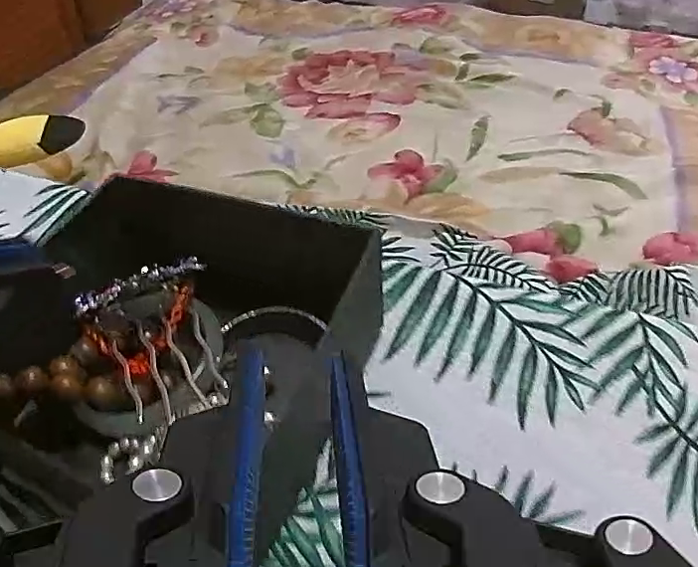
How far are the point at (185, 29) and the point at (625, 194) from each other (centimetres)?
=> 96.6 centimetres
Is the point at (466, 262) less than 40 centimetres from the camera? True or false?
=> false
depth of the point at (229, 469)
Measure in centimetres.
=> 8.9 centimetres
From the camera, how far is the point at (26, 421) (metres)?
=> 0.218 metres
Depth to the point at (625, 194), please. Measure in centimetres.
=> 77.7 centimetres
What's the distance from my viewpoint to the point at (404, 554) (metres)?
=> 0.075 metres
